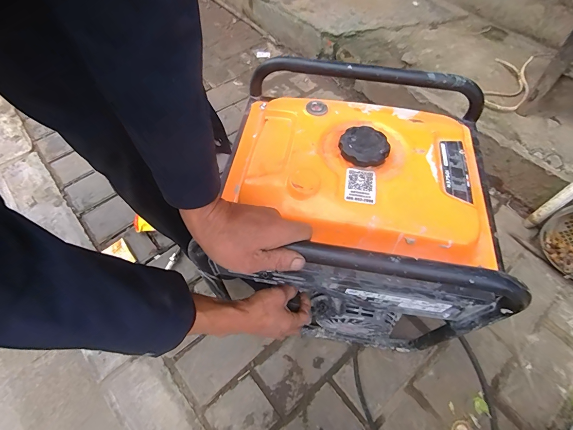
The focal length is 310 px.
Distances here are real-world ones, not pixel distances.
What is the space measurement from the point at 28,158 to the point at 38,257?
3.402ft

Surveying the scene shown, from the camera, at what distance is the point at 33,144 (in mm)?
1067

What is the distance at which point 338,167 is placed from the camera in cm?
43.5

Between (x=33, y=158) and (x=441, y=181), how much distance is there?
121.9 cm

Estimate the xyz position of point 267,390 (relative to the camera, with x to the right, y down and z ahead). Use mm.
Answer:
(-41, 384, 680)

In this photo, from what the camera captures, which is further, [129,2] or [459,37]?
[459,37]

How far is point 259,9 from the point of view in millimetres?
1447

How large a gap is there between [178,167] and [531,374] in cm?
88.6

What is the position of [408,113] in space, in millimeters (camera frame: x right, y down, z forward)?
(199, -165, 505)

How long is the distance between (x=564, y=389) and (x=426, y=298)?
23.17 inches

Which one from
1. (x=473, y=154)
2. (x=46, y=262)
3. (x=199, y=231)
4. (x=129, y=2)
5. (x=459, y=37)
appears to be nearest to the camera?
(x=129, y=2)

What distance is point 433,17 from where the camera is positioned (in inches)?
51.61

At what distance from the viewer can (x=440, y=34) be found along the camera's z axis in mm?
1230

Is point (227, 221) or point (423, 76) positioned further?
point (423, 76)

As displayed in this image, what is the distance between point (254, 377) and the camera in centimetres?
69.3

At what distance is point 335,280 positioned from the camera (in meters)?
0.424

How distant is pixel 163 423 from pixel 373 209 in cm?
63.0

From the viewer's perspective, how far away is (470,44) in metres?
1.188

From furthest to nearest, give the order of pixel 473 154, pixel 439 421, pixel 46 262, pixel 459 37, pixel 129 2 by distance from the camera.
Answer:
pixel 459 37 → pixel 439 421 → pixel 473 154 → pixel 46 262 → pixel 129 2

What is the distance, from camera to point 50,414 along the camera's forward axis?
808mm

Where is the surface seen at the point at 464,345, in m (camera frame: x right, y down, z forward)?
(0.422, 0.309, 0.735)

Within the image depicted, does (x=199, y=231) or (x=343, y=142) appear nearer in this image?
(x=199, y=231)

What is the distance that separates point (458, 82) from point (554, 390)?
28.15 inches
